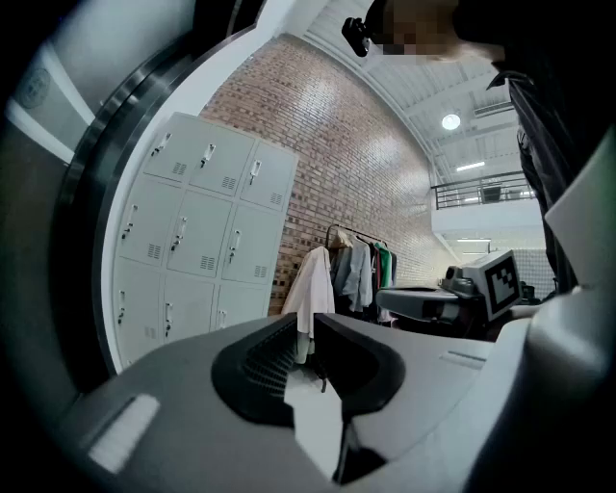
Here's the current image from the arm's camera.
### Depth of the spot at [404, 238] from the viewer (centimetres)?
264.2 cm

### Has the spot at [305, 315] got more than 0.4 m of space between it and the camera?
Yes

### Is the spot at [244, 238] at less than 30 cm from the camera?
No

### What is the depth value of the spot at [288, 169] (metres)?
0.907 m

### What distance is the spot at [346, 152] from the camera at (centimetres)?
181.4 cm

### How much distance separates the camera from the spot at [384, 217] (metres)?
2.235 m

